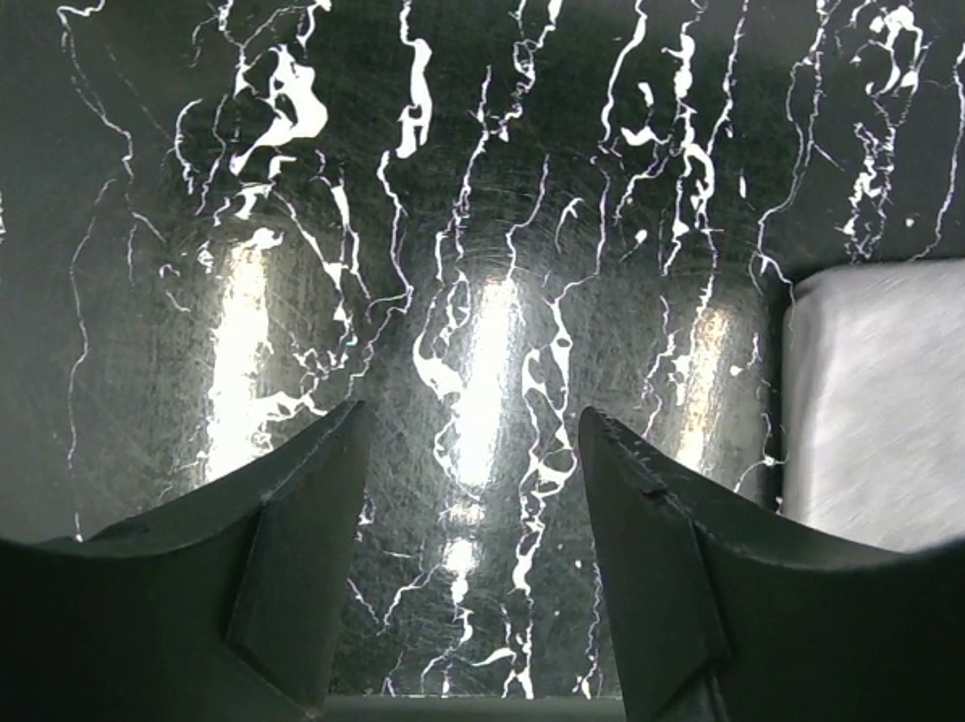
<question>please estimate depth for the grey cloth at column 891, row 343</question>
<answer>13.6 inches</answer>
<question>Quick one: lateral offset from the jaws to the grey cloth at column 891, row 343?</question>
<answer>9.0 inches to the right</answer>
